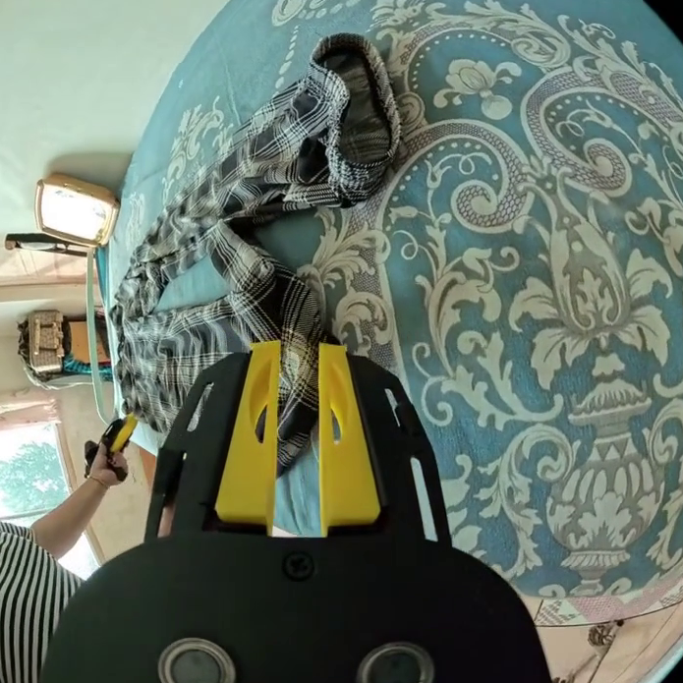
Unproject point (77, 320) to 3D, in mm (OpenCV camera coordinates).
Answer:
(-2685, -251, 1973)

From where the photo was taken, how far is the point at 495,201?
0.436 feet

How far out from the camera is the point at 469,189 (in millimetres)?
141

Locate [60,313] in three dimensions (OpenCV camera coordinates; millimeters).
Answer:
(-2622, -312, 1706)

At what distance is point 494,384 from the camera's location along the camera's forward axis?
14.0 cm

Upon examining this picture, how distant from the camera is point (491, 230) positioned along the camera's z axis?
137 millimetres

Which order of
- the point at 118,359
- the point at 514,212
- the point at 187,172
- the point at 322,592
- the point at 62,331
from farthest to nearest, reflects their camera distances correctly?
the point at 62,331
the point at 118,359
the point at 187,172
the point at 514,212
the point at 322,592

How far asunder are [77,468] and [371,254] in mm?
3854

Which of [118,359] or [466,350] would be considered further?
[118,359]

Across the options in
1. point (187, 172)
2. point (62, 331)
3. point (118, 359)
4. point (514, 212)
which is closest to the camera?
point (514, 212)

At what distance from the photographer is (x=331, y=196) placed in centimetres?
18.5

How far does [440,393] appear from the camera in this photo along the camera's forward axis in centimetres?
16.0

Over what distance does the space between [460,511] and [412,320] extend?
0.124 metres

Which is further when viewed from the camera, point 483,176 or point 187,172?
point 187,172

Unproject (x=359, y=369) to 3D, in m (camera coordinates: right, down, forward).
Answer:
(0.007, 0.010, 0.104)

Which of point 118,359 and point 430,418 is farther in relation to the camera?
point 118,359

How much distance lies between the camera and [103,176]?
0.693m

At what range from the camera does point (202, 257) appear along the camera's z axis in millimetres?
343

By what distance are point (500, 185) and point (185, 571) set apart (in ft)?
0.662

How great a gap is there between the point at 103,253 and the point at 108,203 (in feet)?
1.142

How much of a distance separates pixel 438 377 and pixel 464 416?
0.027 meters

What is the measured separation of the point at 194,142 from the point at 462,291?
0.504 meters

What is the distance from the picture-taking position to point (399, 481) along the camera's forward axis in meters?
0.067
